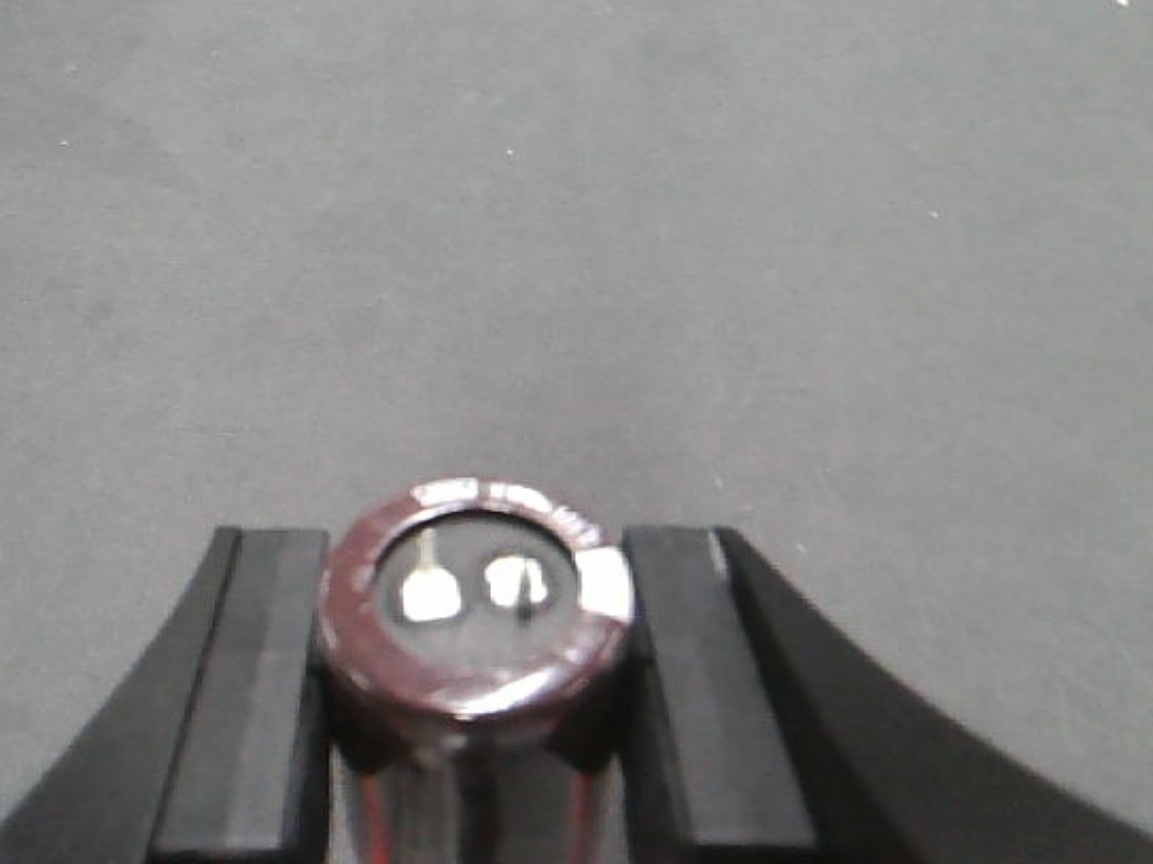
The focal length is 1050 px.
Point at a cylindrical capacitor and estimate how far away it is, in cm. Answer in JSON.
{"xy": [476, 603], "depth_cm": 9.9}
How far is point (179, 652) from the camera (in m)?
0.10
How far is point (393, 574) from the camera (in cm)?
10.0
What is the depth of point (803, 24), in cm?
68.7
